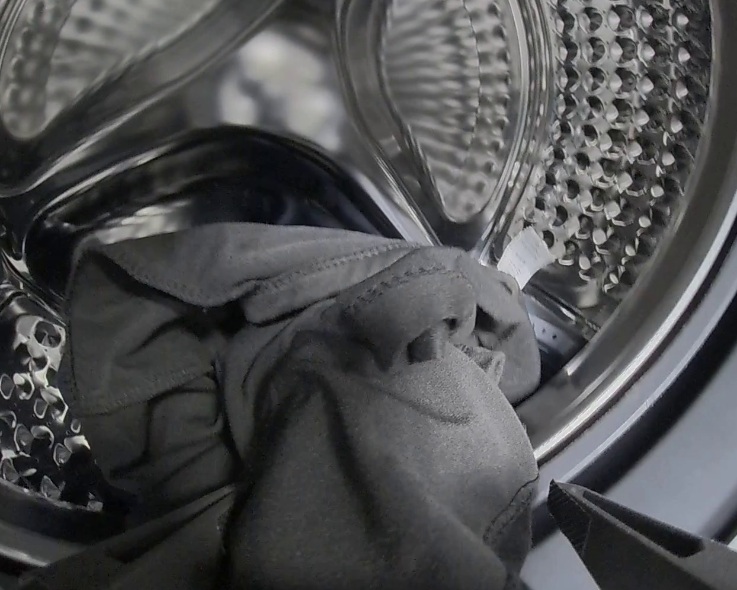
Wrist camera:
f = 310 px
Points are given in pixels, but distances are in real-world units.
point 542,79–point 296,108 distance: 24.3 cm.
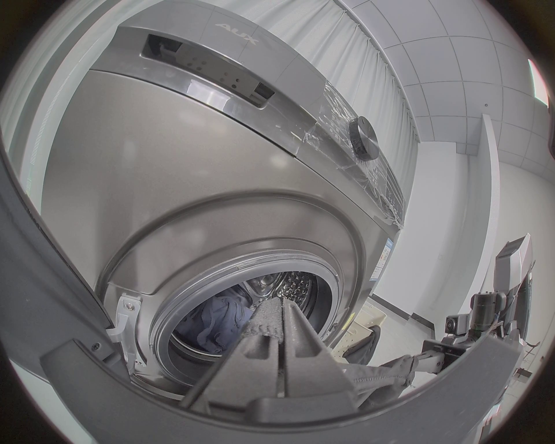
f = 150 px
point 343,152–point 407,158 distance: 245.0 cm.
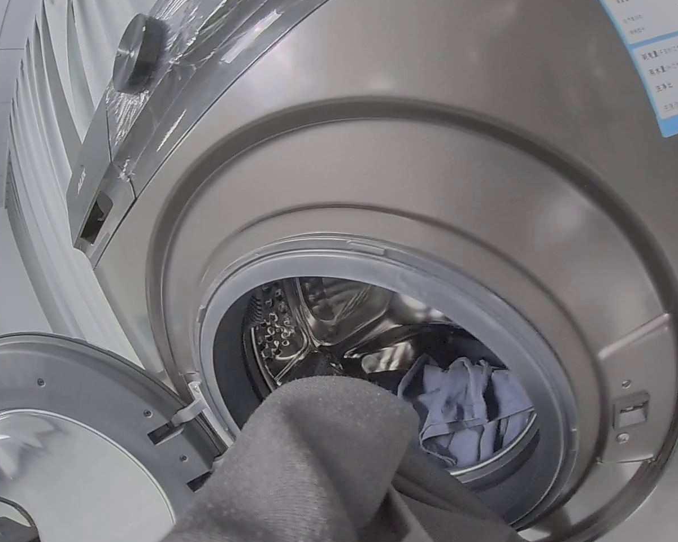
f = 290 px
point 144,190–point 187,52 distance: 11.5 cm.
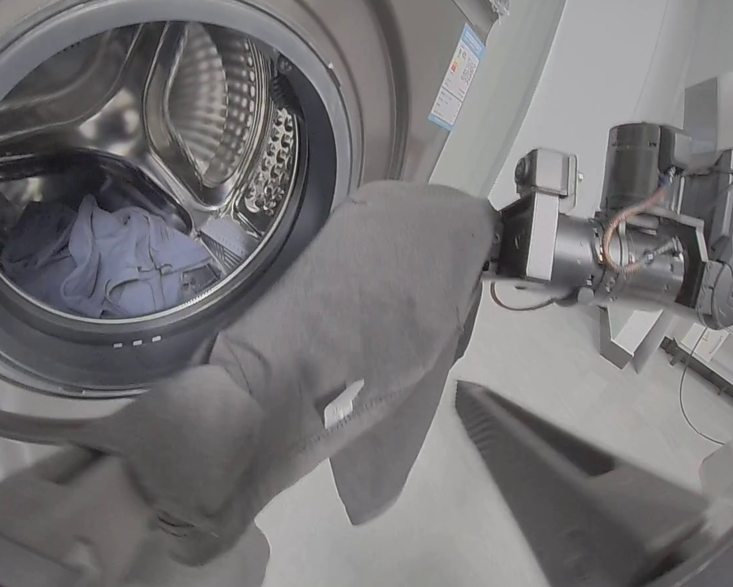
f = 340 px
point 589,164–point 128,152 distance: 248.5 cm.
